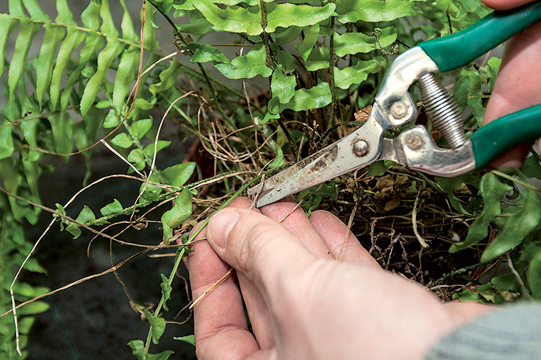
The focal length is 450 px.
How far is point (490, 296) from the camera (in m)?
0.21
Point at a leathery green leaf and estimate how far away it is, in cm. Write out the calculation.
Location: (47, 58)
Edges: (39, 105), (54, 25)
Size in the image = √((54 - 39)² + (105 - 25)²) = 81 px
Actual size ≈ 4.0 cm
Distance from the camera = focal length × actual size / size in the image = 450 × 4.0 / 81 = 22.2 cm
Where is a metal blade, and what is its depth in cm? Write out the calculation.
Location: (327, 163)
Edges: (256, 202), (383, 130)
Size in the image = √((383 - 256)² + (202 - 130)²) = 146 px
Actual size ≈ 6.5 cm
Distance from the camera = focal length × actual size / size in the image = 450 × 6.5 / 146 = 20.0 cm
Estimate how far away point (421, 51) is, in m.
0.18
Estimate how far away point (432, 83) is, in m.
0.19
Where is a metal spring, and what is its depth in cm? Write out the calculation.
Location: (442, 110)
Edges: (424, 75), (460, 145)
Size in the image = √((460 - 424)² + (145 - 75)²) = 79 px
Actual size ≈ 3.2 cm
Distance from the camera = focal length × actual size / size in the image = 450 × 3.2 / 79 = 18.2 cm
